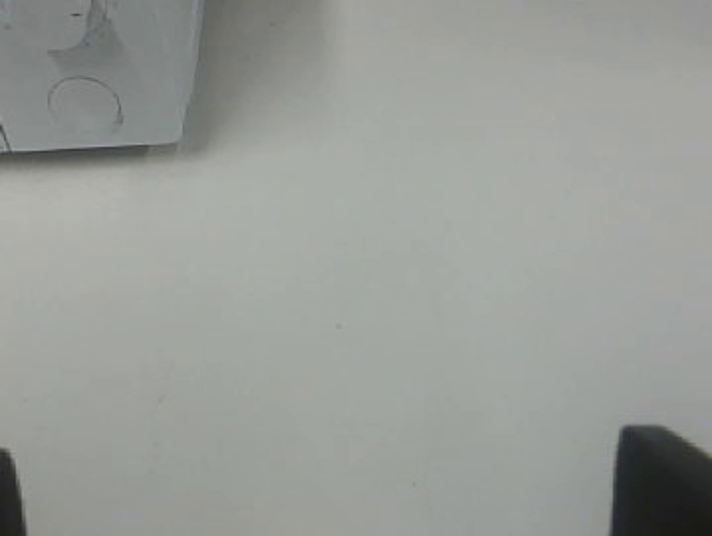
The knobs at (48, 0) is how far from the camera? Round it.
17in
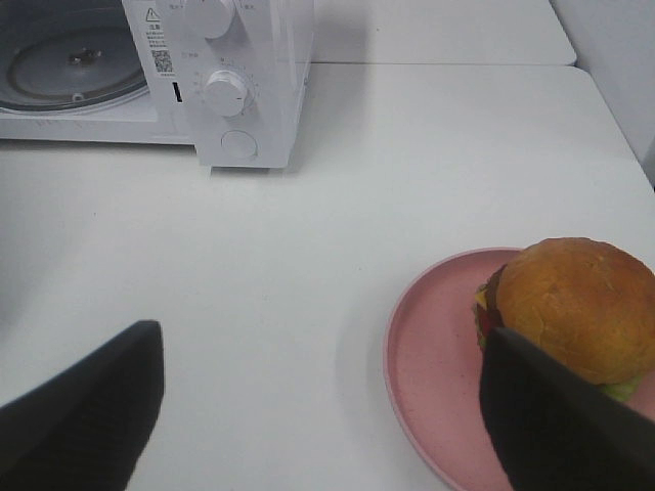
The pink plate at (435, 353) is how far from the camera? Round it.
15in
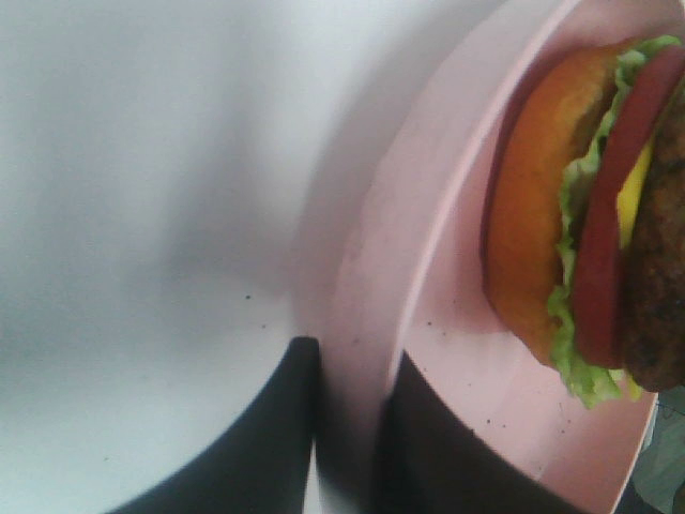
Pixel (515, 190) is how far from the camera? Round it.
5in
